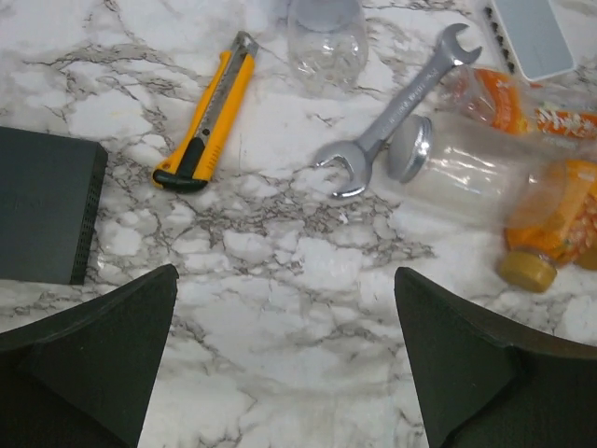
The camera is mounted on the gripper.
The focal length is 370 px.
Find the real distance, not the image one, between pixel (373, 143) and pixel (4, 312). Report lengths in cm.
30.7 cm
Find the real distance, not the image one, between pixel (100, 37) and pixel (479, 163). Report lengths in cm.
31.6 cm
Find the real distance, not the image one, between pixel (539, 203) and pixel (187, 237). Report lengths in cm.
29.3 cm
camera to pixel (539, 203) distance pls
Report lengths in cm.
30.9 cm
Answer this for the image: pixel (100, 37) closer to the camera than pixel (130, 360)? Yes or no?
No
Pixel (373, 143) vs pixel (4, 312), which is nearer the lens?
Pixel (4, 312)
From this vantage point, how far off is pixel (187, 237)? Report lengths in cm.
28.1 cm
